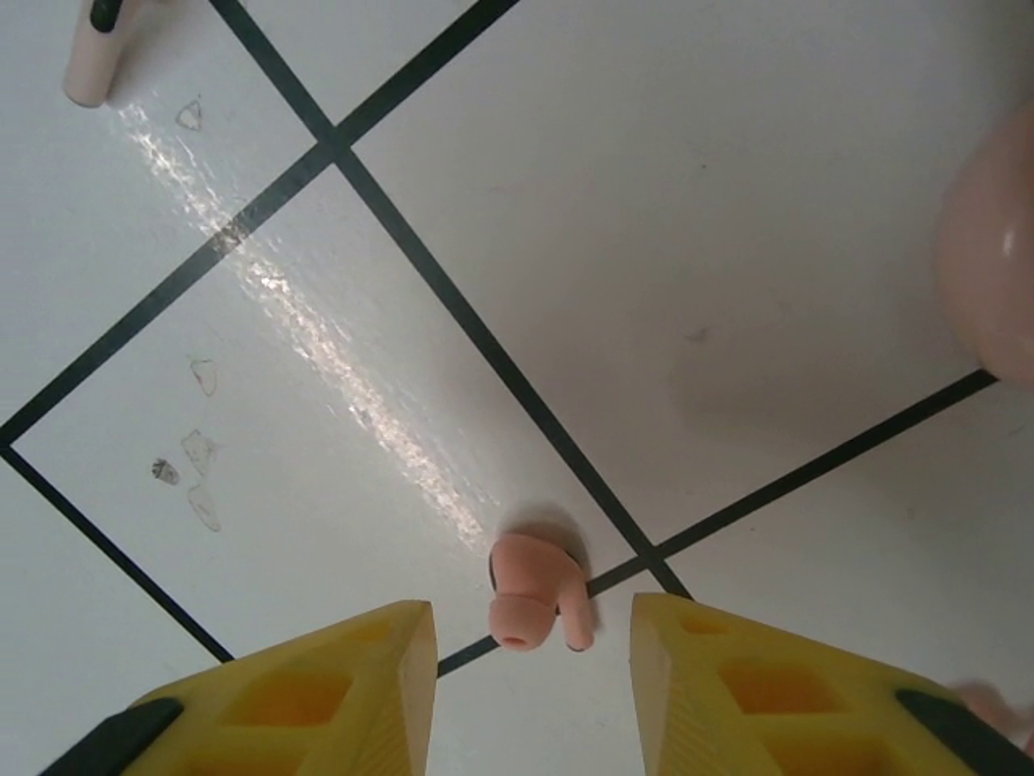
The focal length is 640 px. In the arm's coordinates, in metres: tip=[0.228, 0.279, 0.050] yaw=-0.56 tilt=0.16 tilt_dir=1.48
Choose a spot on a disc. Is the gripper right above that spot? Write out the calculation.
Disc: at (994, 243)
Going straight down, the gripper lands at: (541, 502)
Error right in the picture ≈ 0.066 m
Error up in the picture ≈ 0.052 m
Picture right, in the arm's axes = (cos(yaw), sin(yaw)) = (cos(-0.56), sin(-0.56)) = (0.847, -0.531)
Picture up, in the arm's axes = (-sin(yaw), cos(yaw)) = (0.531, 0.847)
Move = error right × picture right + error up × picture up = 0.066 × (0.847, -0.531) + 0.052 × (0.531, 0.847) = (0.084, 0.009) m
Goal = tip + move = (0.228, 0.279) + (0.084, 0.009) = (0.312, 0.288) m
Distance to move = √(0.084² + 0.009²) = 0.084 m
Lined up (within 0.02 m)? 0.084 ≥ 0.02, so no
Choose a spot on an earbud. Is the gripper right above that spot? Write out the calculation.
Earbud: at (530, 590)
Going straight down, the gripper lands at: (541, 502)
Error right in the picture ≈ -0.002 m
Error up in the picture ≈ -0.014 m
Picture right, in the arm's axes = (cos(yaw), sin(yaw)) = (cos(-0.56), sin(-0.56)) = (0.847, -0.531)
Picture up, in the arm's axes = (-sin(yaw), cos(yaw)) = (0.531, 0.847)
Move = error right × picture right + error up × picture up = -0.002 × (0.847, -0.531) + (-0.014) × (0.531, 0.847) = (-0.009, -0.011) m
Goal = tip + move = (0.228, 0.279) + (-0.009, -0.011) = (0.219, 0.268) m
Distance to move = √((-0.009)² + (-0.011)²) = 0.014 m
Lined up (within 0.02 m)? 0.014 < 0.02, so yes
